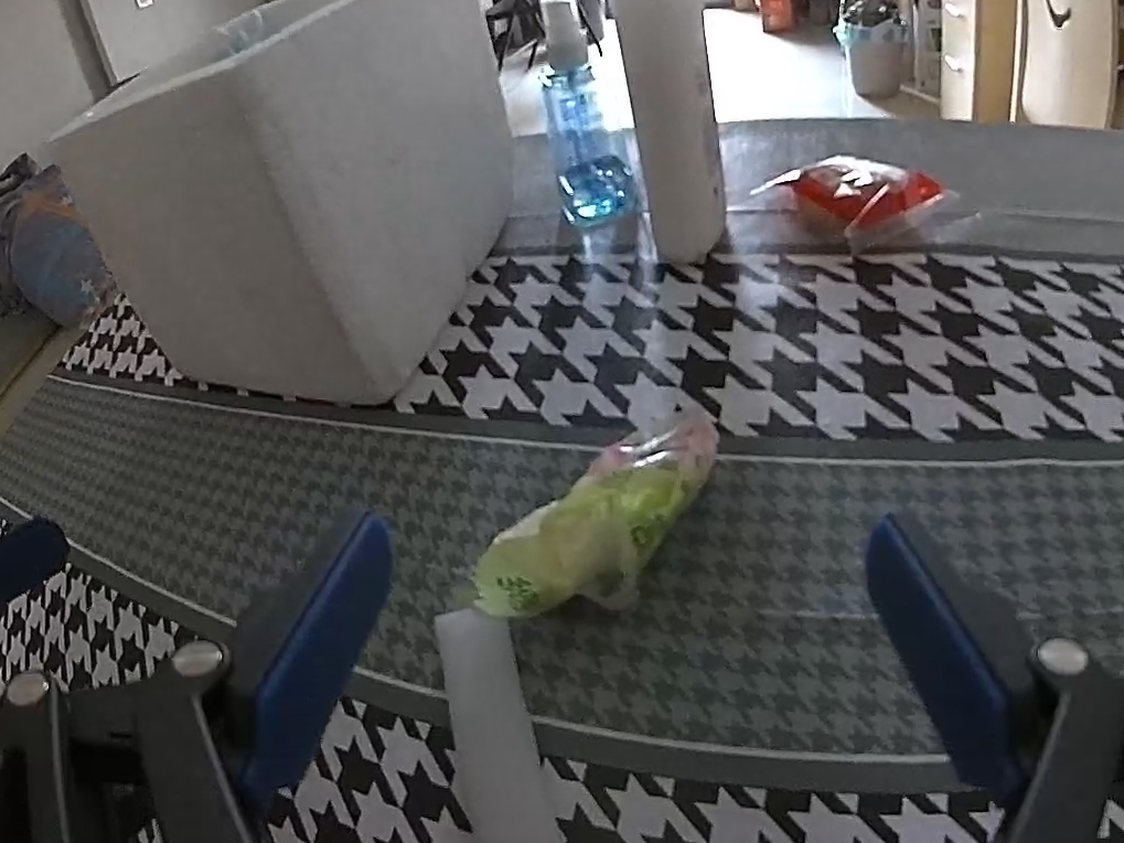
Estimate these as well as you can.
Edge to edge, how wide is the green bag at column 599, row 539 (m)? Approximately 0.031 meters.
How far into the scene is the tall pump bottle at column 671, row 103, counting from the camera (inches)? Approximately 11.0 inches.
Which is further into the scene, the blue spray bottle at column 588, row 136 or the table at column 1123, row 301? The blue spray bottle.
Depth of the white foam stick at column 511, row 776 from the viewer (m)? Approximately 0.149 meters.
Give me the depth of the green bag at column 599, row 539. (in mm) Approximately 174 millimeters.
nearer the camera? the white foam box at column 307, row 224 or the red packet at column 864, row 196 The white foam box.
